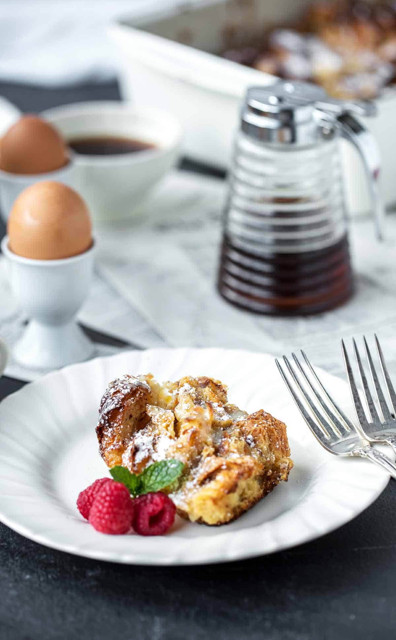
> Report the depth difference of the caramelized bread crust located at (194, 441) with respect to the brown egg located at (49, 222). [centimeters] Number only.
-11.2
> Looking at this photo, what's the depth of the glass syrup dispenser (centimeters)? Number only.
76.3
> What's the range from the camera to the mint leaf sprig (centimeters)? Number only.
56.9
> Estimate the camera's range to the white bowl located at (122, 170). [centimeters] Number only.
87.5
